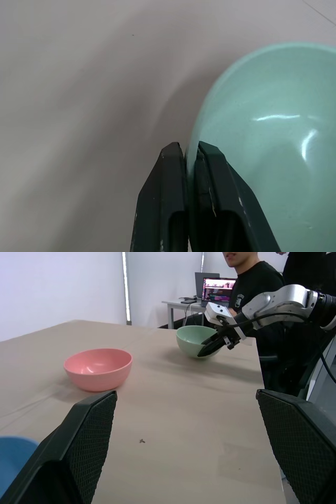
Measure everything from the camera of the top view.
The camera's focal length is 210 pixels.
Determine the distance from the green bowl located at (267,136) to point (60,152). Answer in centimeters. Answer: about 13 centimeters
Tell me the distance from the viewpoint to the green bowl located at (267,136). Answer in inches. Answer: about 5 inches
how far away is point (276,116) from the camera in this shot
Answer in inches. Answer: about 5 inches
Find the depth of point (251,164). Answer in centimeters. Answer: about 12 centimeters
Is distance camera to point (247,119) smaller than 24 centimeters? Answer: yes
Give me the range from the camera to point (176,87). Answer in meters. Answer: about 0.14 meters
